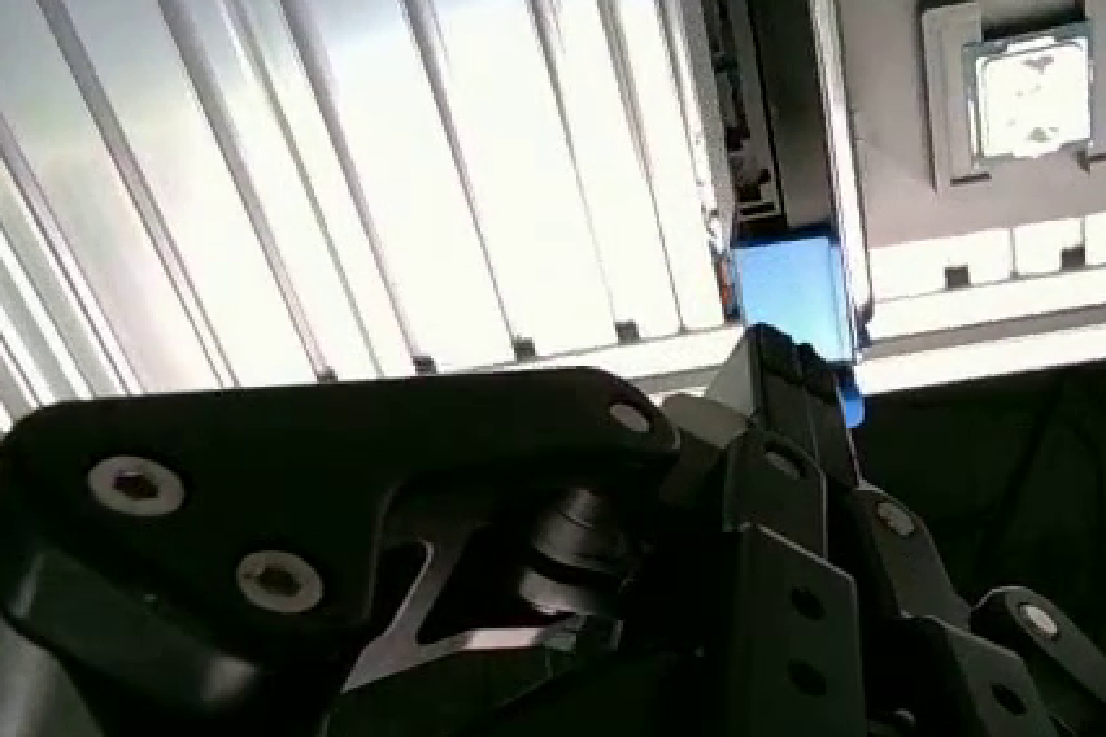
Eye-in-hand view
From this photo, how wide is the small square silver processor chip?
1: 5.9 inches
2: 1.4 inches
3: 2.8 inches
2: 1.4 inches

what is distance of the small square silver processor chip to the camera
1: 12.0 inches
2: 7.5 inches
3: 19.1 inches
1: 12.0 inches

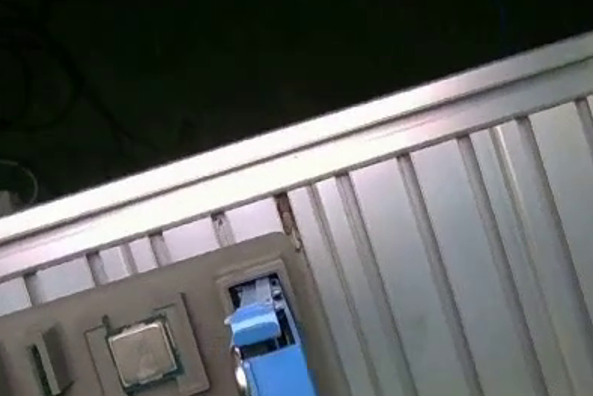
From this photo, how wide is the square silver processor chip?
1: 0.7 inches
2: 1.3 inches
2: 1.3 inches

what is distance of the square silver processor chip to the camera
1: 13.3 inches
2: 52.6 inches
3: 26.5 inches
4: 6.7 inches
1: 13.3 inches

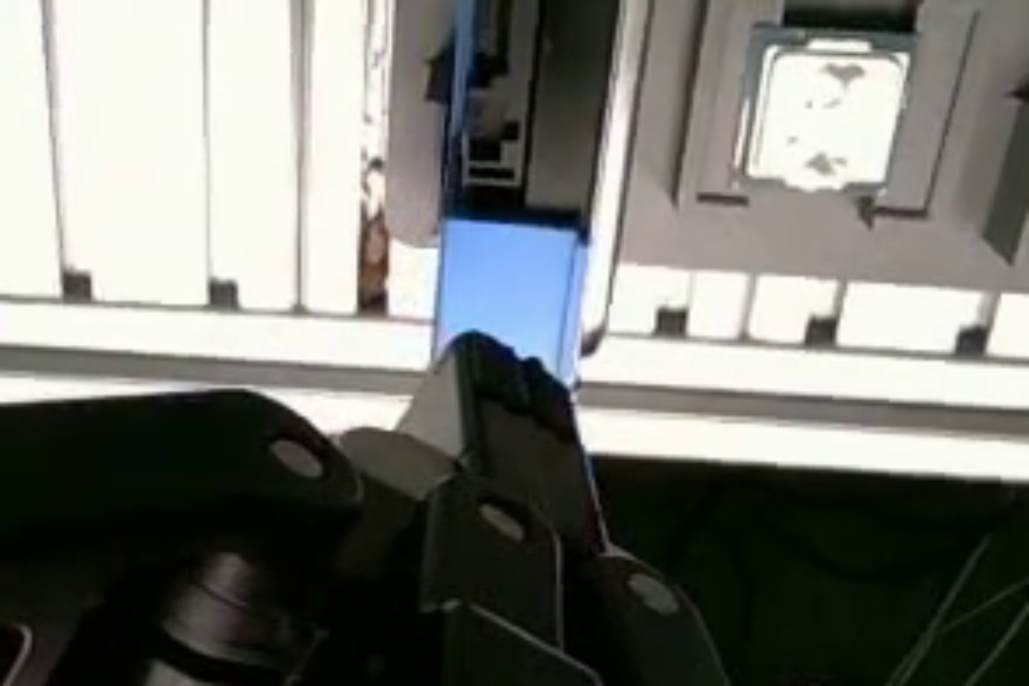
what is distance of the small square silver processor chip to the camera
1: 29.2 inches
2: 19.0 inches
3: 45.0 inches
4: 12.3 inches
4: 12.3 inches

